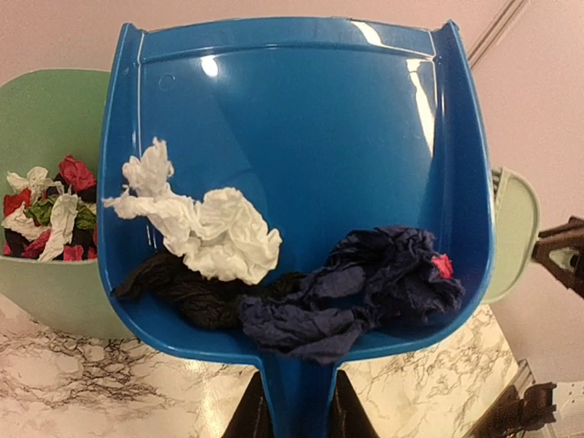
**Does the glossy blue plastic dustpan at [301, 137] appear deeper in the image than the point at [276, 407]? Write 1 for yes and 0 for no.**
1

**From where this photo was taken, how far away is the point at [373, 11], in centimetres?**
About 46.7 centimetres

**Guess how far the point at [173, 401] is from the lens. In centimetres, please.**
About 32.9 centimetres

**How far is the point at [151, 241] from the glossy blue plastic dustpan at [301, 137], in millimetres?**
About 61 millimetres

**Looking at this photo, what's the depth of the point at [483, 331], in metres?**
About 0.606 metres

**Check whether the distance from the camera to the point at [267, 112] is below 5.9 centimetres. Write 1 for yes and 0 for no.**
0

